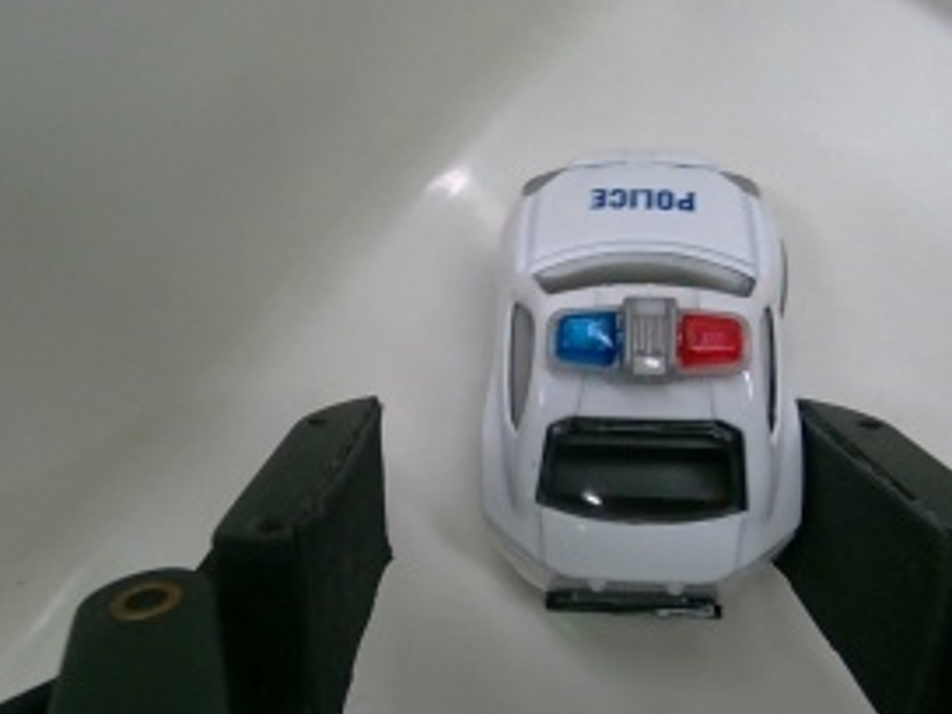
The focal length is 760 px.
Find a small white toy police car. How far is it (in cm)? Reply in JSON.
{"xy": [645, 425], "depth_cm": 8.4}
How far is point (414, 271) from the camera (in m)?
0.127
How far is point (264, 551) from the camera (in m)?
0.068
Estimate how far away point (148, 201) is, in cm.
9.3
